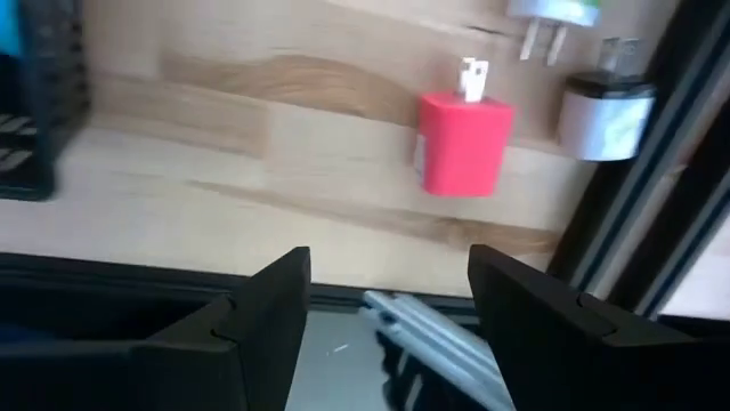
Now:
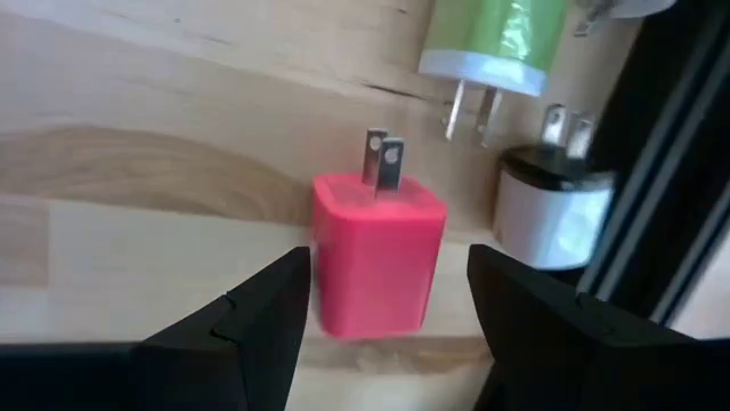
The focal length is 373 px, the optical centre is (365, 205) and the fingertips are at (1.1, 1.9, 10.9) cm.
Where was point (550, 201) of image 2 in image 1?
[599, 107]
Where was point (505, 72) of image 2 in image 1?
[568, 10]
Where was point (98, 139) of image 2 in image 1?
[301, 64]
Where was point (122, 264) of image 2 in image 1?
[307, 146]
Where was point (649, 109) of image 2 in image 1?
[695, 34]
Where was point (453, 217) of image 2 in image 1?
[525, 127]
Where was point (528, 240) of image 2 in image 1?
[581, 138]
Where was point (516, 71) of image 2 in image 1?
[576, 8]
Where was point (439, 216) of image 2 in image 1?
[509, 112]
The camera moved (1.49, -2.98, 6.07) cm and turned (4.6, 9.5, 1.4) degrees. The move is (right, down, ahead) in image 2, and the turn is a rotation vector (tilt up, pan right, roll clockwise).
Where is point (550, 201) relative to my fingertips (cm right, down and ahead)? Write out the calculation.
Match in image 1: (599, 107)
Lens distortion: small
Without the rotation = (599, 107) rotated by (-4.6, -9.5, -1.4) degrees = (515, 141)
Parallax in y = 141 - 201 = -60 px
Pixels from centre = 141 - 205 = -64 px
Depth = (focal length · move down - pixels from centre · move ahead) / parallax = (373 · (-2.98) - (-64) · 6.07) / (-60) = (-1111.54 - (-388.48)) / (-60) = -723.06 / (-60) = 12.1 cm
Right of the camera = (x - centre x) · depth / focal length = (550 - 365) · 12.1 / 373 = 6.0 cm
Down from the camera = (y - centre y) · depth / focal length = (201 - 205) · 12.1 / 373 = -0.1 cm
Offset = (right, down, depth) - fingertips = (6.0, -0.1, 12.1) - (1.1, 1.9, 10.9) = (4.9, -2.0, 1.2) cm
Is that point where the fingertips would close? no
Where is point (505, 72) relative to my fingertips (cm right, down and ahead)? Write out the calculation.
Match in image 1: (568, 10)
Lens distortion: small, but the point shifts too little to triangulate reliably
Estimated depth ≈ 9.1 cm
Right of the camera = (x - centre x) · depth / focal length = (505 - 365) · 9.1 / 373 = 3.4 cm
Down from the camera = (y - centre y) · depth / focal length = (72 - 205) · 9.1 / 373 = -3.2 cm
Offset = (right, down, depth) - fingertips = (3.4, -3.2, 9.1) - (1.1, 1.9, 10.9) = (2.3, -5.1, -1.8) cm
Is that point where the fingertips would close? no
